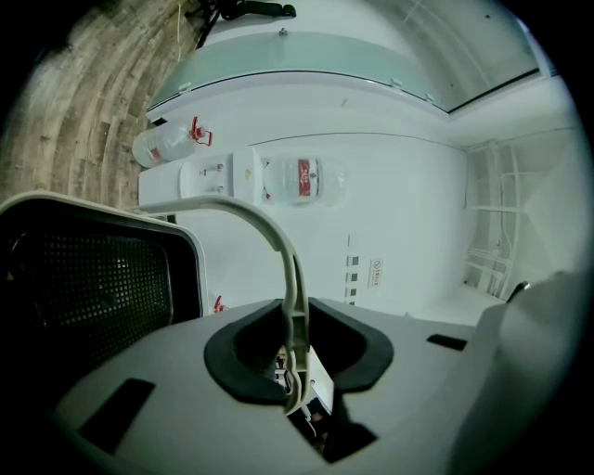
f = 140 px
Query: What's the depth of the point at [308, 141] in this frame? Roughly is fine.
Result: In this image, the depth of the point at [308, 141] is roughly 81 centimeters.
Query: Camera-to-point at [356, 158] range? Roughly is fine.
Result: The photo places the point at [356, 158] at a depth of 84 centimeters.
Query: The point at [392, 142] vs the point at [404, 301]: is the first one nearer the camera? Yes or no?
Result: Yes
